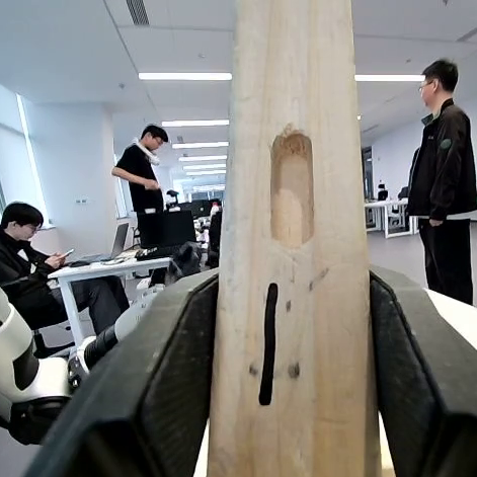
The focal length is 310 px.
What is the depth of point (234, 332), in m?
0.074
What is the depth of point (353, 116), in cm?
8.6
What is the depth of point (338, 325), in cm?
7.3
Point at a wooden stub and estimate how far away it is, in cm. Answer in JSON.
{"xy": [296, 417], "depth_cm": 7.0}
